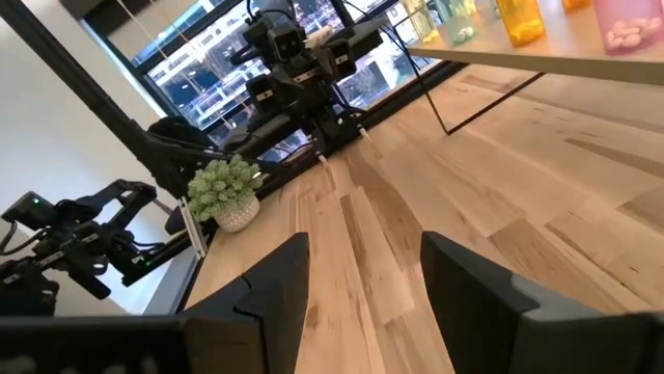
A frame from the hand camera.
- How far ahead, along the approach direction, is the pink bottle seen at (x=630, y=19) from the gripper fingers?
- Approximately 3.1 inches.
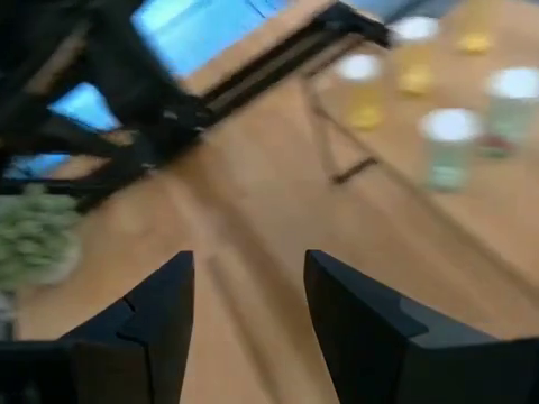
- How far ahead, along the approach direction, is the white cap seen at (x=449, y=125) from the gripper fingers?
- Approximately 5.0 inches.
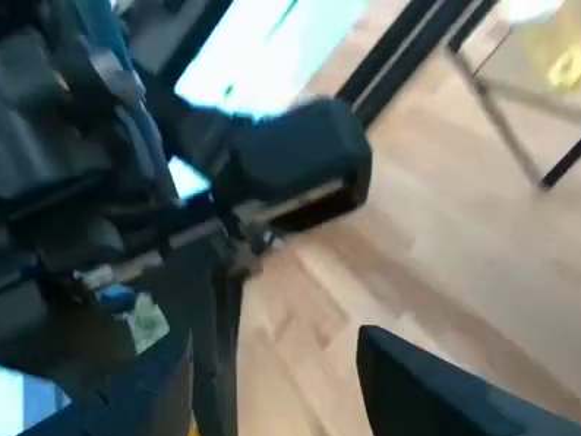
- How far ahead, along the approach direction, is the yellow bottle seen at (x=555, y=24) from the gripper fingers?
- Approximately 8.4 inches.
